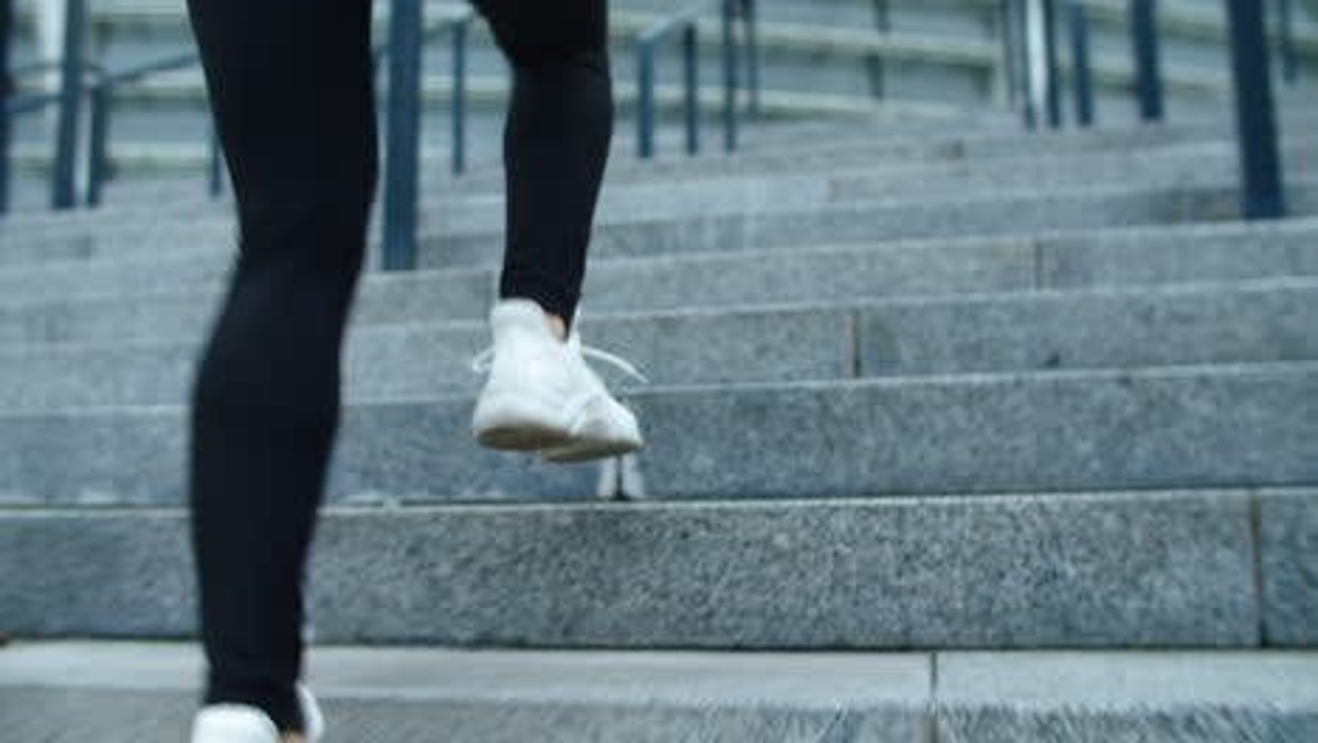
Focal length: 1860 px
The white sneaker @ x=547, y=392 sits 1.7 metres from the camera.
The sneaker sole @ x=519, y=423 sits 1.7 metres from the camera.
